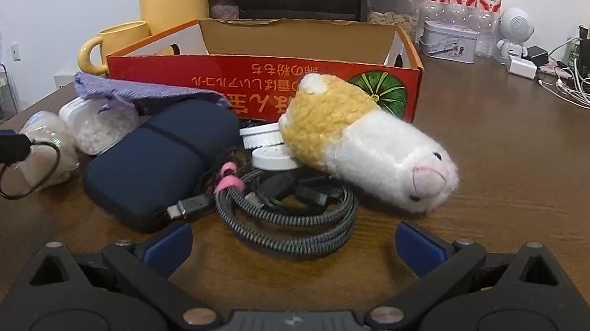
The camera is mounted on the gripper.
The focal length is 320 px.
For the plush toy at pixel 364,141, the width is 1.9 inches.
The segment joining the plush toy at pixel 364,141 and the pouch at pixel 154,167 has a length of 5.4 inches.
